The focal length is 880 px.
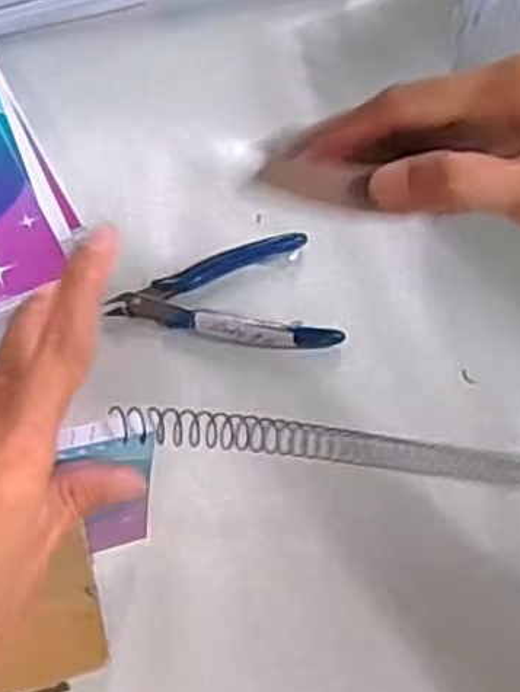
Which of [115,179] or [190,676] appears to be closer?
[190,676]

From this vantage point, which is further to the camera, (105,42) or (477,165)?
(105,42)

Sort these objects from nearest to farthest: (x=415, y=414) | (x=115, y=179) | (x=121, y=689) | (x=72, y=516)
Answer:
(x=72, y=516)
(x=121, y=689)
(x=415, y=414)
(x=115, y=179)

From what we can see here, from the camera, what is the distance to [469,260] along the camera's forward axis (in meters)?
0.526

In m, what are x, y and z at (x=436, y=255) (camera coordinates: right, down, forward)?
(0.100, -0.053, 0.522)

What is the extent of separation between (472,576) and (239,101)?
30.9cm

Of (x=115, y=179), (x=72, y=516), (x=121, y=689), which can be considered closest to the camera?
(x=72, y=516)

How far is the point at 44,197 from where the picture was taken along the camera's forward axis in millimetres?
431

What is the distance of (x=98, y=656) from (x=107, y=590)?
0.097 ft

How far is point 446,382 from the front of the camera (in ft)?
1.591

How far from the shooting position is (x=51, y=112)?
0.531 metres

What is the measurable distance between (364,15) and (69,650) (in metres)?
0.441

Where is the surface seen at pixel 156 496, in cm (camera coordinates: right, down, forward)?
(-5.1, 7.2, 42.9)

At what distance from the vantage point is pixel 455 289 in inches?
20.27

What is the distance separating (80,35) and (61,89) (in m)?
0.053

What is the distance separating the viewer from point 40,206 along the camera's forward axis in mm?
427

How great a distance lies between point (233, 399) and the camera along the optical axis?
1.537 feet

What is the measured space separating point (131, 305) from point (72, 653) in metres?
0.178

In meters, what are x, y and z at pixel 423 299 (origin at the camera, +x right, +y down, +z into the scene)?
(0.090, -0.027, 0.508)

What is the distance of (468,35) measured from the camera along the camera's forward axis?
52.9 cm

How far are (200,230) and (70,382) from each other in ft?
0.889

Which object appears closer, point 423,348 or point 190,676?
point 190,676

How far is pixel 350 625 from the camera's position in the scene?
16.49 inches
